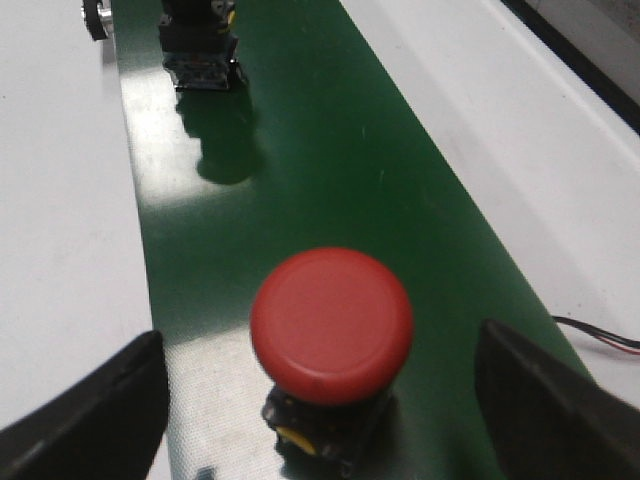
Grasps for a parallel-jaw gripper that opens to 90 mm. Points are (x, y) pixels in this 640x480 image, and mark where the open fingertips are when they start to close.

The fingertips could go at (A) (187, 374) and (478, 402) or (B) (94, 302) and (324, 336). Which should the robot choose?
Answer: A

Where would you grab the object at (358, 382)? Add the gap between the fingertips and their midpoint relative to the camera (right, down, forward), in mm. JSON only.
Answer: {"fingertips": [[224, 360], [440, 358]], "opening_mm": 62, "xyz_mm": [4, 38, 143]}

